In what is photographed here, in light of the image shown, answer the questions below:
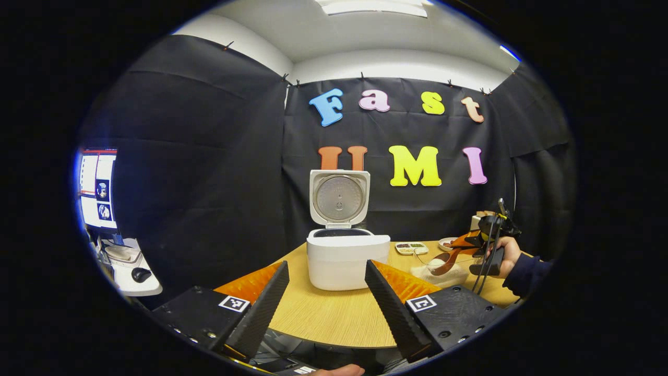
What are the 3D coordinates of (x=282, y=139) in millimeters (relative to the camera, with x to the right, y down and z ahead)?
(-371, -423, 1123)

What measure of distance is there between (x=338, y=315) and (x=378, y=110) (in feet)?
4.243

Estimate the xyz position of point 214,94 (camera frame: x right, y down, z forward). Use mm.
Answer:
(-653, -600, 587)

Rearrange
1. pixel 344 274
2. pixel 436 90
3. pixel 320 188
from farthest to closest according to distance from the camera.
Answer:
pixel 436 90 → pixel 320 188 → pixel 344 274

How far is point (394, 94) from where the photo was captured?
1029 millimetres

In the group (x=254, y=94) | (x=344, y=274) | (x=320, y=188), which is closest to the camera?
(x=344, y=274)

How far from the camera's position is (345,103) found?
1.101 meters

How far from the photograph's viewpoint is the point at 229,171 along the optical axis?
0.776 metres

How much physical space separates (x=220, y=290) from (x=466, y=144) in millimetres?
1398

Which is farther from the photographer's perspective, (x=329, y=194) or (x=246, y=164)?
(x=246, y=164)

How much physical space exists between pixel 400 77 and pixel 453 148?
2.734 ft

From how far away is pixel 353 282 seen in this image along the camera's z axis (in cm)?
38.1

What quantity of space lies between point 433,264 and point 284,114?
4.475 ft

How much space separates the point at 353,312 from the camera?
293mm

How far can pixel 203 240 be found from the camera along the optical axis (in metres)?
0.613

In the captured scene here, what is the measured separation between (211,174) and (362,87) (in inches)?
49.40

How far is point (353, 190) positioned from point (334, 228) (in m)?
0.186

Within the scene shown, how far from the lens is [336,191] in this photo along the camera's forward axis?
63.9 cm

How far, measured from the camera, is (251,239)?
88.4 centimetres

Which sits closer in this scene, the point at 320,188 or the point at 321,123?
the point at 320,188

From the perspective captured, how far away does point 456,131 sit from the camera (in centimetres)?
91.0

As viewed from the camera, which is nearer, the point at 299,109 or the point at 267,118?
the point at 267,118

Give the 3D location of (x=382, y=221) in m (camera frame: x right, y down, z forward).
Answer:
(0.311, 0.221, 1.001)
